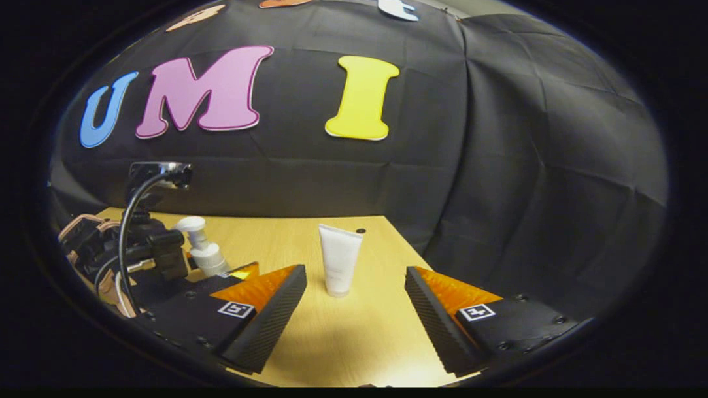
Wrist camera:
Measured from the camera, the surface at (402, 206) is 619 millimeters away.
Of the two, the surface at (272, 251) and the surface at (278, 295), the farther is the surface at (272, 251).
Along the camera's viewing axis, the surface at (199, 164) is 379 millimeters out.
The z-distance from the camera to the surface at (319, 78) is 360 millimeters.
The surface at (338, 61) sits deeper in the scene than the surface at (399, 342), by 154 millimeters.
